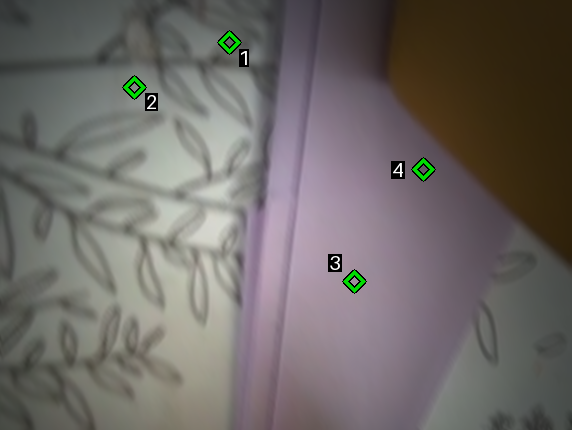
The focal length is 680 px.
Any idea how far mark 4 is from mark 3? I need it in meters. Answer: 0.017
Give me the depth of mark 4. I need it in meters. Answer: 0.085
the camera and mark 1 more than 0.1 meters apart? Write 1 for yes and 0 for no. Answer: 0
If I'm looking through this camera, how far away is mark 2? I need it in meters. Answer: 0.066
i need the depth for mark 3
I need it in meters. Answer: 0.083
